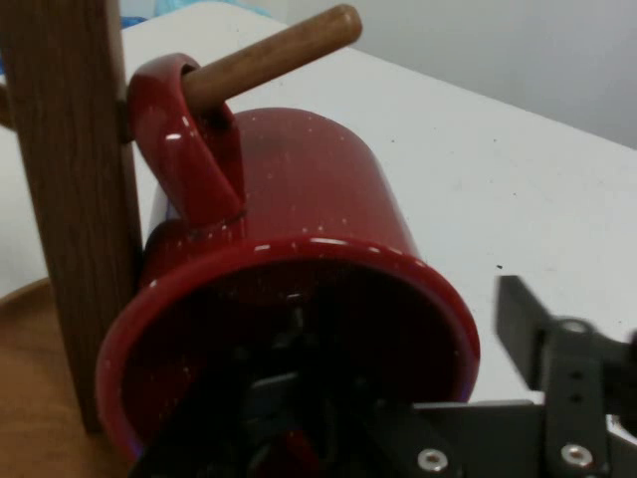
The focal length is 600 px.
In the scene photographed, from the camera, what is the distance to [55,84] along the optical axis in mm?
133

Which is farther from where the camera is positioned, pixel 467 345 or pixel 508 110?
pixel 508 110

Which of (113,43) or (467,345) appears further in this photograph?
(467,345)

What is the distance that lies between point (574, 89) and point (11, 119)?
0.84m

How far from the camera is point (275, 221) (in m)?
0.14

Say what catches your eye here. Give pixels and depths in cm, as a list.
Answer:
- lowest peg (270, 55): 14.2 cm

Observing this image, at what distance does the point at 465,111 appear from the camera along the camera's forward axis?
0.48 m

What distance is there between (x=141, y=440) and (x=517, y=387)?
18.6 cm

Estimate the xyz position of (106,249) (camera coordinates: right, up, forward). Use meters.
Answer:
(-0.058, -0.003, 0.164)

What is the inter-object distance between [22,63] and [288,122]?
8.4 centimetres

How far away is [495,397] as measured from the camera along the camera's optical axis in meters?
0.28

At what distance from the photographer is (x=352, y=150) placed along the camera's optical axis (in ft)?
0.62

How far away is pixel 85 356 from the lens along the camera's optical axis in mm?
189

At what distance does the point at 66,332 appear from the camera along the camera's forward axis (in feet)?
0.60

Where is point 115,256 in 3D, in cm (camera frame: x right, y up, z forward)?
(-5.6, -0.5, 16.7)

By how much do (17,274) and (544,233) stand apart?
297mm

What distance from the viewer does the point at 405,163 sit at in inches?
16.35

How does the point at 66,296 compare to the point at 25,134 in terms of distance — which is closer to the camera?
the point at 25,134
